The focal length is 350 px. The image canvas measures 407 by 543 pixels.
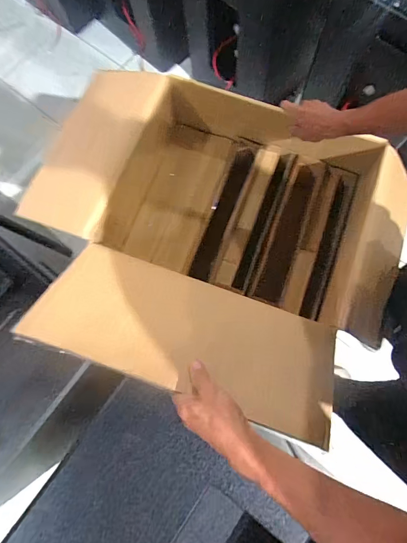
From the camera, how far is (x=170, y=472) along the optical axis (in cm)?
64.6

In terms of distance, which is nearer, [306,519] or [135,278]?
[306,519]

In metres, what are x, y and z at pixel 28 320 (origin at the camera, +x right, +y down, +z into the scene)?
(-0.248, 0.066, 0.530)

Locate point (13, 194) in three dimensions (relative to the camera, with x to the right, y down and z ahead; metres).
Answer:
(-0.785, -0.327, 1.466)

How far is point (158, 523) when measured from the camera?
64.3 cm

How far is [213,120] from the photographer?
0.775 meters

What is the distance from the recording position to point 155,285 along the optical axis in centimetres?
61.0

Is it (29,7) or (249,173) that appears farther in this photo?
(29,7)

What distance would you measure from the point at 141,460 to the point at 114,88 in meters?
0.723

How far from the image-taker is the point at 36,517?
636 millimetres

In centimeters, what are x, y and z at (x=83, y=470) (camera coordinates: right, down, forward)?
(-19.4, 31.9, 63.7)

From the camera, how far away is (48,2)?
138.5 centimetres

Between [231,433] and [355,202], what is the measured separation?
557mm

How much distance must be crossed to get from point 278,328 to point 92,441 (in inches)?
14.36

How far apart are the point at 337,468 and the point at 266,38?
56.91 inches

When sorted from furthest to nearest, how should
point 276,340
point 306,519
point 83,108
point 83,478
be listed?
point 83,108 → point 83,478 → point 276,340 → point 306,519

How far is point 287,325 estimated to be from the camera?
23.60 inches

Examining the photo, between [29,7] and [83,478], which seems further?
[29,7]

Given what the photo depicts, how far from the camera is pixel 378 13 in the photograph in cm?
77.7

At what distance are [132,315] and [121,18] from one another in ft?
4.572

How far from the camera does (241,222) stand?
0.809 m

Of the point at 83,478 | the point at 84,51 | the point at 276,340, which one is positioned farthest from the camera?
the point at 84,51

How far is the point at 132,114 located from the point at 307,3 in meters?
0.861
